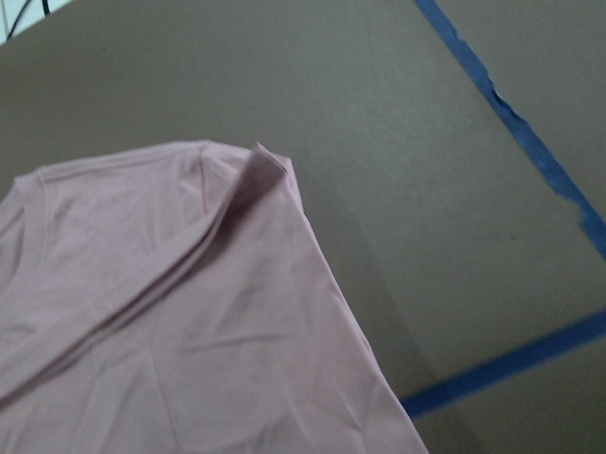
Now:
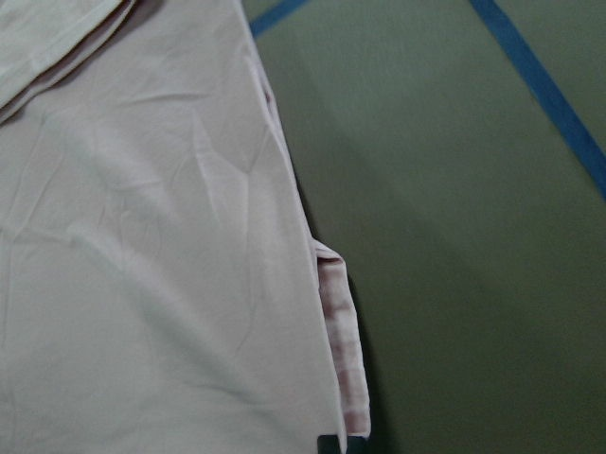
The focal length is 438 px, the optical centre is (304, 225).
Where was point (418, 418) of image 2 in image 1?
out of view
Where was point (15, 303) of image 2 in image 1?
out of view
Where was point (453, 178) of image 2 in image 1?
out of view
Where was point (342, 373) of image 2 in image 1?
out of view
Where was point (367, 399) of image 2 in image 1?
out of view
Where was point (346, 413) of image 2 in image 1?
out of view
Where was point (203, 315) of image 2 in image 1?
out of view
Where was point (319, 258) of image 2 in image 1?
out of view
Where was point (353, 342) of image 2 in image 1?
out of view
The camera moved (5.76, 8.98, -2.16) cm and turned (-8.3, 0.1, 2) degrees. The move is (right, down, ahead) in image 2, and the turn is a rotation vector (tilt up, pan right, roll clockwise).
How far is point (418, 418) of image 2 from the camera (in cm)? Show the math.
Match in image 1: out of view, so can't triangulate
Depth by eye: about 19.3 cm
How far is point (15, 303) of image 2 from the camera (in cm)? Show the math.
Match in image 1: out of view, so can't triangulate
Depth by eye: about 26.3 cm
